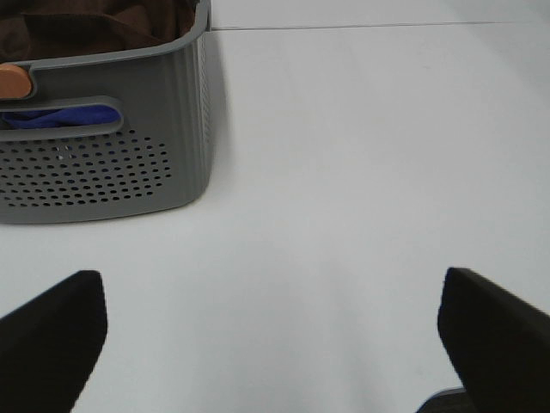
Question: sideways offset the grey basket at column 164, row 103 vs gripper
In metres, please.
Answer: 0.082 metres left.

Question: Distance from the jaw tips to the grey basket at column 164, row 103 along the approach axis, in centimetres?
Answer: 23.5 centimetres.

